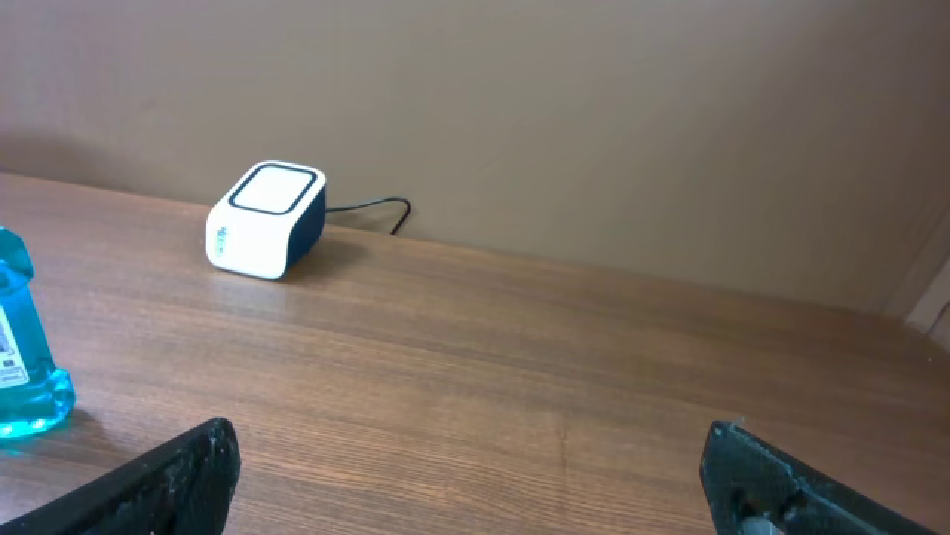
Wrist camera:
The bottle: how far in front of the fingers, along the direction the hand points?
~154mm

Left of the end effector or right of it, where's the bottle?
left

